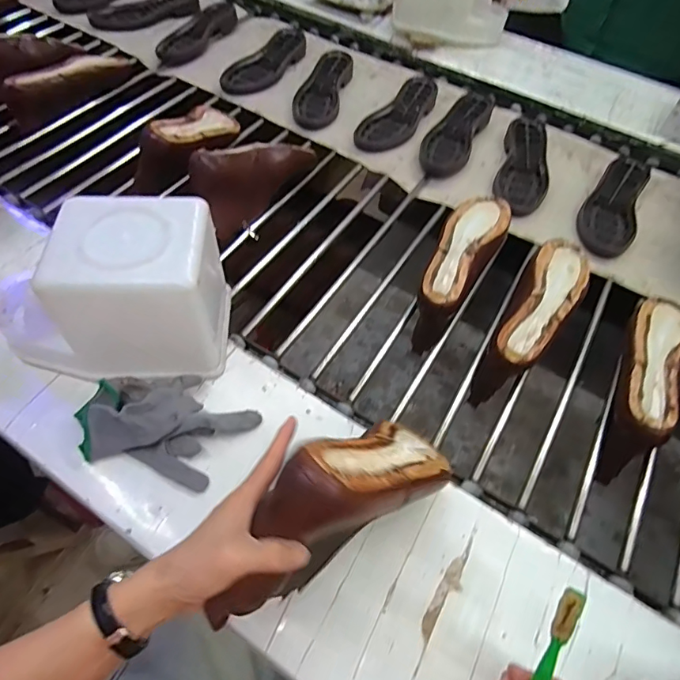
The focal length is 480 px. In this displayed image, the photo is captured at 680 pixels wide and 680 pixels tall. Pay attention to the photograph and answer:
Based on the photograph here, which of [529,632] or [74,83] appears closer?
[529,632]

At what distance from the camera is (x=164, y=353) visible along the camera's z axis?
53.9 centimetres

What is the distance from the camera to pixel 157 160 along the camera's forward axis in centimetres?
74.8

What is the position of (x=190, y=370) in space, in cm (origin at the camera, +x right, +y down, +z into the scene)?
(-17.2, 3.5, 55.2)

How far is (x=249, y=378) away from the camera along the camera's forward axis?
578 mm

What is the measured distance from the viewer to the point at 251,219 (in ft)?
2.526

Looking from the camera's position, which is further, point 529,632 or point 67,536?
point 67,536

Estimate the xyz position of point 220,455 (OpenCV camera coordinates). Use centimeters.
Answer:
(-13.0, 12.6, 52.1)

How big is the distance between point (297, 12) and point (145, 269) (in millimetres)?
1129

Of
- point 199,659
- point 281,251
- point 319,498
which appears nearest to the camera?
point 319,498

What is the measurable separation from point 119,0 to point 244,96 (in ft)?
1.825

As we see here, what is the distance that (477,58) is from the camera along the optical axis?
1101 mm

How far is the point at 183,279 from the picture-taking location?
0.453m

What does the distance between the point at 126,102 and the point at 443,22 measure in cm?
71.7

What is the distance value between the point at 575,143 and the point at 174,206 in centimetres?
86.2

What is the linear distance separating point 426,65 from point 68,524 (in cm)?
138.4

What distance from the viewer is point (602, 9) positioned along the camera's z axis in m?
1.104

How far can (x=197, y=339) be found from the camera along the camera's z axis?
518 mm

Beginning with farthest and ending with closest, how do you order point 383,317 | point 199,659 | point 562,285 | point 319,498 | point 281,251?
point 383,317, point 281,251, point 562,285, point 199,659, point 319,498

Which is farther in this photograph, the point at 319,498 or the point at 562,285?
the point at 562,285

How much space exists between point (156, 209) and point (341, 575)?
41.3 centimetres

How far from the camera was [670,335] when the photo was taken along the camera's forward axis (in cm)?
63.2

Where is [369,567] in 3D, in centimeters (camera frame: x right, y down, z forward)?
(2.9, 22.3, 47.0)
